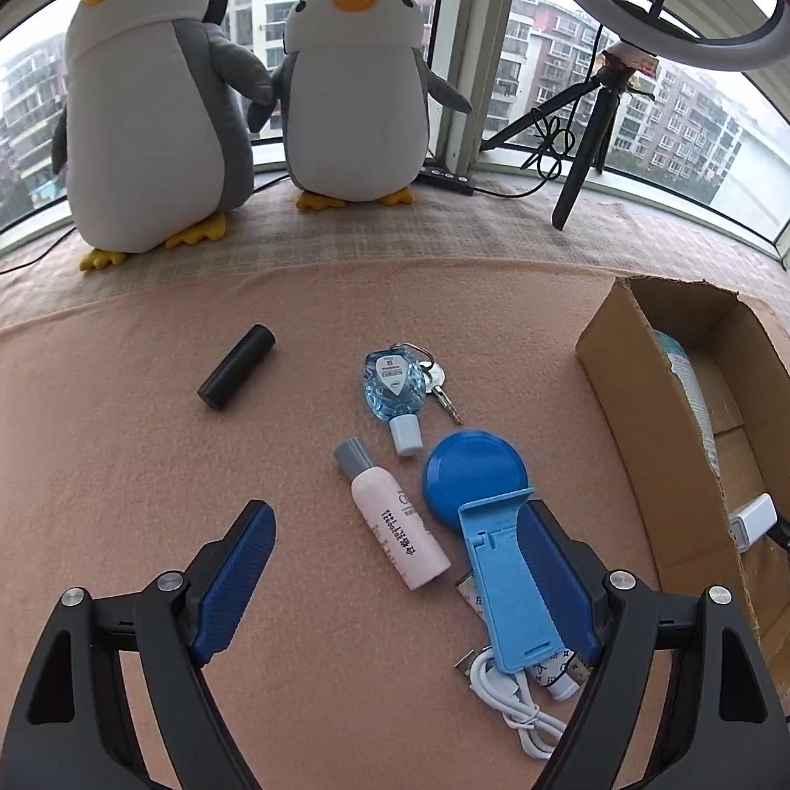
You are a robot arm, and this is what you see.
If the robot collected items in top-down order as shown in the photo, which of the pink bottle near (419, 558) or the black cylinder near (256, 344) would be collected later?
the pink bottle
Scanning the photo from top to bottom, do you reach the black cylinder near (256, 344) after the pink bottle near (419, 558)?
no
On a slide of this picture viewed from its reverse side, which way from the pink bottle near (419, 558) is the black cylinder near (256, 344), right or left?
right
